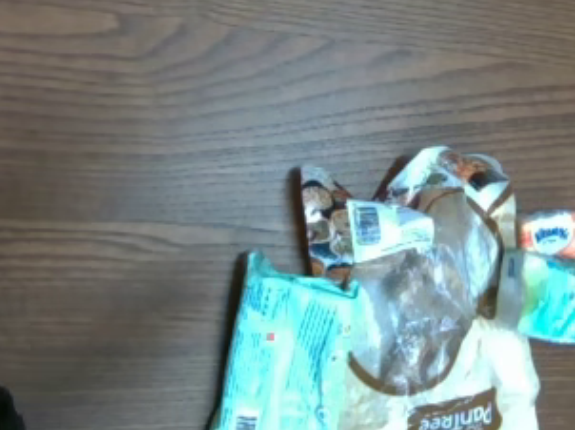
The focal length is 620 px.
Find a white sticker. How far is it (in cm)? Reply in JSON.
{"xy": [393, 227], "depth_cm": 36.4}
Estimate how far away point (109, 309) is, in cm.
35.9
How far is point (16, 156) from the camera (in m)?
0.345
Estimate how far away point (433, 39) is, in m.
0.419
